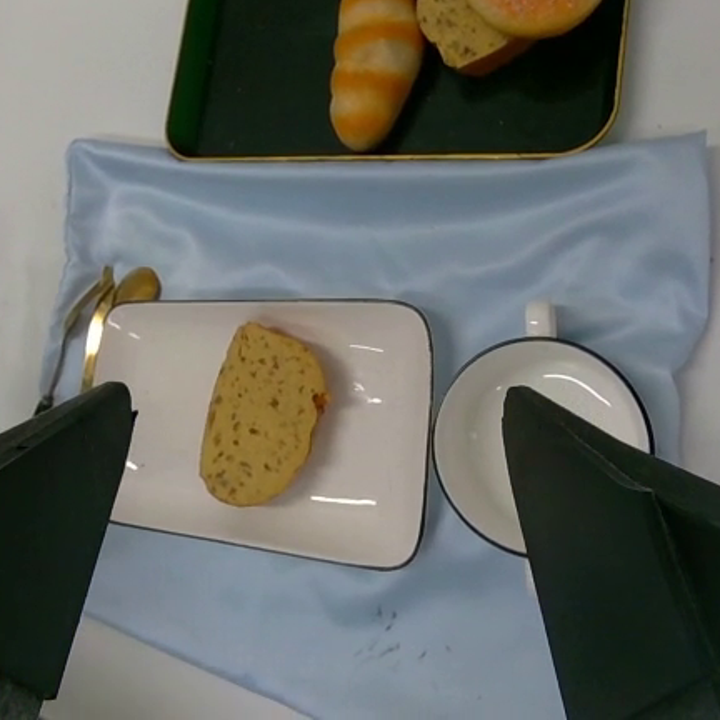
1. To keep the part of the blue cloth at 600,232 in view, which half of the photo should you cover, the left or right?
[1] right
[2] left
2
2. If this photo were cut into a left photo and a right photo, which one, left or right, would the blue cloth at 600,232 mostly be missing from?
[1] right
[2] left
2
